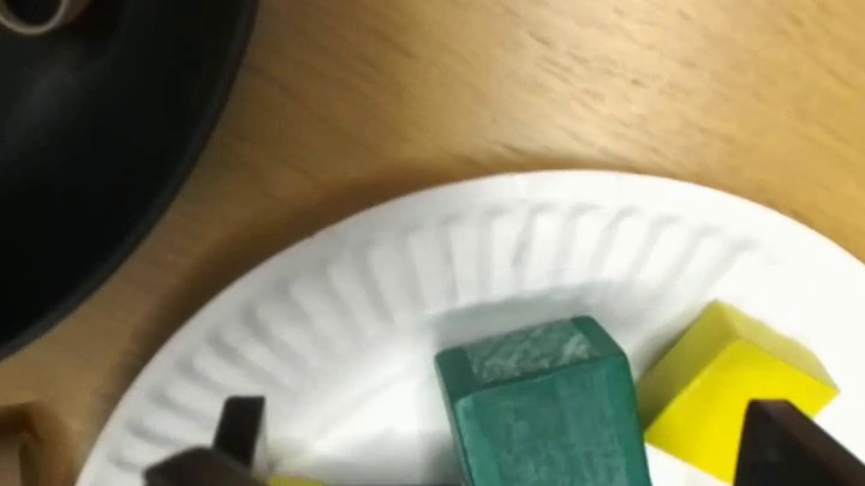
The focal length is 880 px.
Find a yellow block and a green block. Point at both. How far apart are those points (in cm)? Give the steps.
Yellow block: at (734, 363), depth: about 18.6 cm
Green block: at (536, 381), depth: about 18.1 cm
Gap in the image plane: about 4.3 cm
Depth gap = 18.6 - 18.1 = 0.5 cm
Total distance = sqrt(gap in the image plane^2 + depth gap^2) = sqrt(4.3^2 + 0.5^2) = 4.3 cm
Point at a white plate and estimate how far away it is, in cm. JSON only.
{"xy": [494, 255], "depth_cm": 19.1}
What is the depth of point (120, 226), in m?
0.140
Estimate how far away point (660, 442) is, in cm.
19.6
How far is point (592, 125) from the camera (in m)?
0.194
